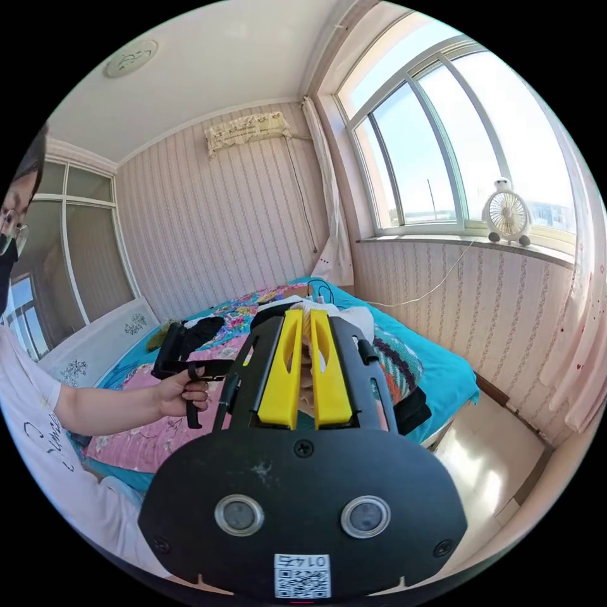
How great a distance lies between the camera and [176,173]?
1338 mm

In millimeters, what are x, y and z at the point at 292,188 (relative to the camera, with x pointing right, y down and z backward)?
(-144, -1384, -1734)

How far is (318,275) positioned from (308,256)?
0.856ft

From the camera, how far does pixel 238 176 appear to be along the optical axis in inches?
60.74

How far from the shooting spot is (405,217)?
5.064ft

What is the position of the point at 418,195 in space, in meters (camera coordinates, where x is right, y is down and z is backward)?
(1.068, -1.094, -1.260)

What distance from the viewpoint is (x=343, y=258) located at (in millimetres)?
2095

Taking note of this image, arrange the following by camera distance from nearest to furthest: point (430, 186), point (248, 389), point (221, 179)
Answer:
1. point (248, 389)
2. point (430, 186)
3. point (221, 179)

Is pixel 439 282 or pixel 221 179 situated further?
pixel 221 179

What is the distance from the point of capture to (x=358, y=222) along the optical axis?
1.806 m

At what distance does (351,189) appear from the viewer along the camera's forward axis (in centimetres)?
163.9

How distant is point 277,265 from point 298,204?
749 mm

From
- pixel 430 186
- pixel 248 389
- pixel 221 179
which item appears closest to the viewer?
pixel 248 389

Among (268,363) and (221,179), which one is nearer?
(268,363)

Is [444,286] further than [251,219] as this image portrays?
No

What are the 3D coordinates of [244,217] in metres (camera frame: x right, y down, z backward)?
(-0.668, -1.030, -1.741)

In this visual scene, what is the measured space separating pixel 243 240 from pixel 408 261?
5.600ft

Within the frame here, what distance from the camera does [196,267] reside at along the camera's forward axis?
1.806 metres

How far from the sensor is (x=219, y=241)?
1770mm

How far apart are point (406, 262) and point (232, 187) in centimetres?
194.6

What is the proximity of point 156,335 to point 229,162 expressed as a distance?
6.484 feet

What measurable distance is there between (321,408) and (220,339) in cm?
132.5

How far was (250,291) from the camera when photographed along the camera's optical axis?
6.773 ft
